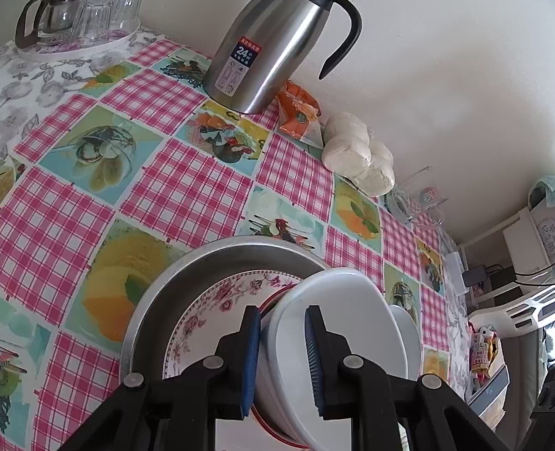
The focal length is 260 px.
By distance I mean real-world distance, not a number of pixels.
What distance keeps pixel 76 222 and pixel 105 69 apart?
0.904 ft

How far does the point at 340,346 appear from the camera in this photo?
0.090 meters

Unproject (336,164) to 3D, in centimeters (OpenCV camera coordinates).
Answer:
(10.0, -10.5, 42.6)

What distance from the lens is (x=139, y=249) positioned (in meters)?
0.219

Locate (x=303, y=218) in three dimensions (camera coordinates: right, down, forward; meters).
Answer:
(0.035, -0.009, 0.353)

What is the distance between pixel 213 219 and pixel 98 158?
0.153 metres

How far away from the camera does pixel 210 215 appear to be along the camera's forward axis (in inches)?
11.01

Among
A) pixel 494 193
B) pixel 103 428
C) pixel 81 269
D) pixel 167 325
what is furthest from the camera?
pixel 494 193

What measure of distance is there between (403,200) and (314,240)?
27.6 centimetres

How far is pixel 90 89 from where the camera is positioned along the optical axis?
0.847 ft

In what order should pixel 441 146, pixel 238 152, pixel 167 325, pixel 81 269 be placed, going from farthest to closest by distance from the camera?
pixel 441 146, pixel 238 152, pixel 81 269, pixel 167 325

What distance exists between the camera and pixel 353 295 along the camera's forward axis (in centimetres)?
16.5

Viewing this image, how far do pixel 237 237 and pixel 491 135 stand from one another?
65.1 centimetres

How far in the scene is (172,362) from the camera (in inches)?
5.65

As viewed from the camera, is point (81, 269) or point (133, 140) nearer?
point (81, 269)

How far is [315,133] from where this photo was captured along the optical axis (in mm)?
425

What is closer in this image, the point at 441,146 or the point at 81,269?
the point at 81,269

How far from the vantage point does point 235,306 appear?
0.205 m

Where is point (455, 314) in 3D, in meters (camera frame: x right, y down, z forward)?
(0.437, 0.209, 0.499)

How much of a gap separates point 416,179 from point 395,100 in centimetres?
18.1

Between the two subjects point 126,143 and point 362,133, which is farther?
point 362,133

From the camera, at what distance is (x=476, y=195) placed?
1.937 ft

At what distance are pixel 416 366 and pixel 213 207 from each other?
1.083 ft
